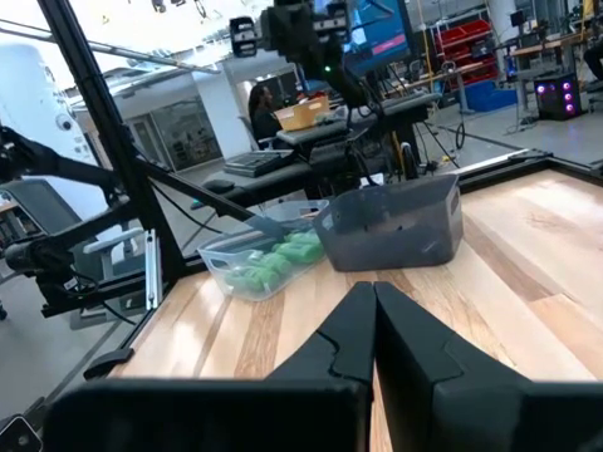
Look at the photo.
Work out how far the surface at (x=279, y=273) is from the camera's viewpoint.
0.602 m.

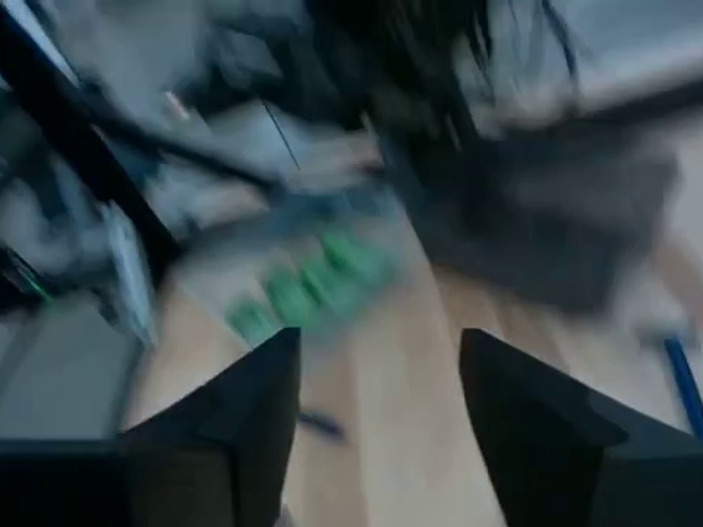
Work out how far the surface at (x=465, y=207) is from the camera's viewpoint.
0.434 m.

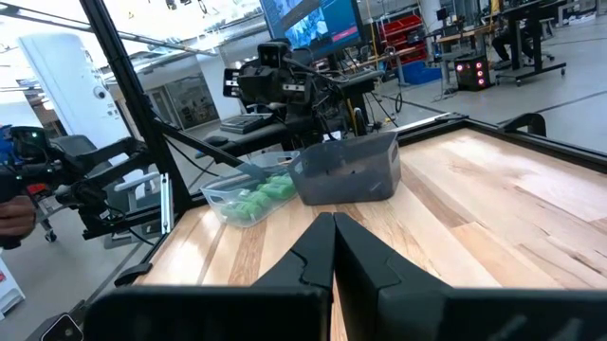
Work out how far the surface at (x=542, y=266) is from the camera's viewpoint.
0.301 m.

